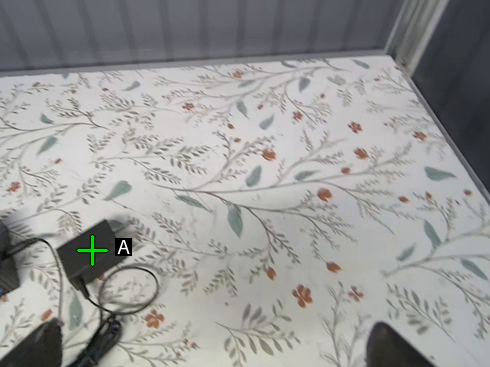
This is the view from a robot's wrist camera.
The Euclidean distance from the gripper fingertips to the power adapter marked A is 22.1 centimeters.
